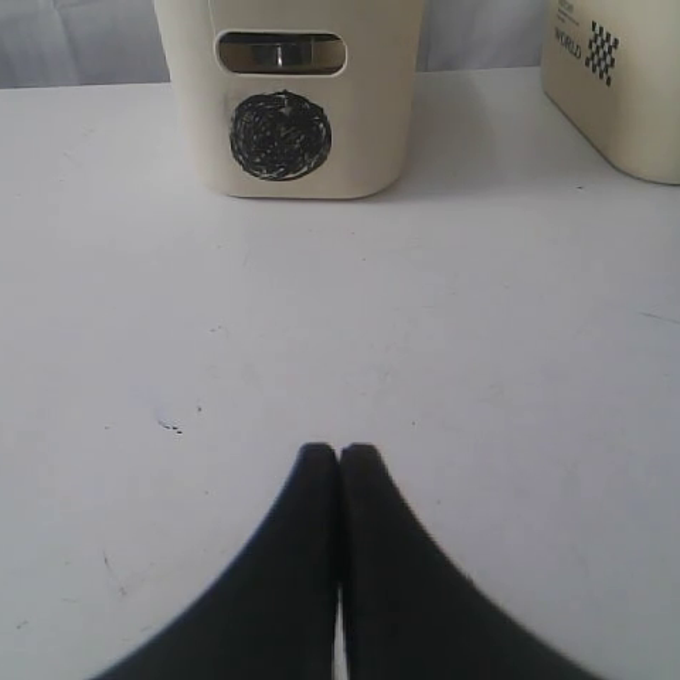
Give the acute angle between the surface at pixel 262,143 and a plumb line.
5°.
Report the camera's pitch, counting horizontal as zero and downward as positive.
40°.
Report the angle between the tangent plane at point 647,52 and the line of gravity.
6°.
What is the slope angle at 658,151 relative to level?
82°.
